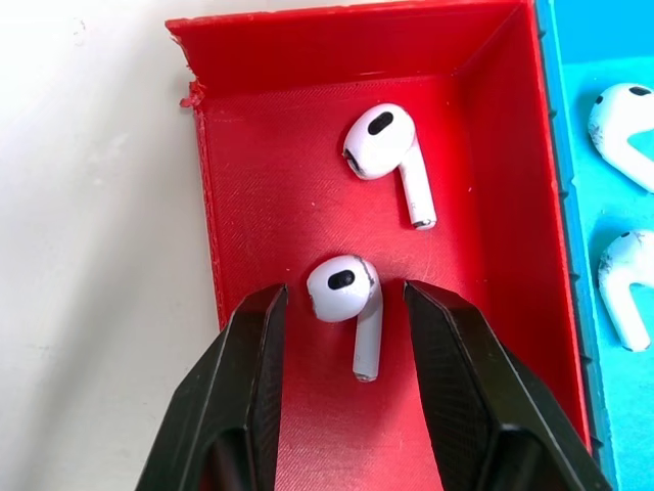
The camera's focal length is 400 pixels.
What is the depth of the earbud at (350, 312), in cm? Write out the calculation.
Physical span ≈ 3.4 cm
Edge pixels: (335, 258), (371, 381)
Apparent span = √((371 − 335)² + (381 − 258)²) = 128 px
Distance from the camera = focal length × physical span / apparent span = 400 × 3.4 / 128 = 10.6 cm
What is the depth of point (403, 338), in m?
0.11
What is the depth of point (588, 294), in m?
0.08
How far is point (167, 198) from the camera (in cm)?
11.1
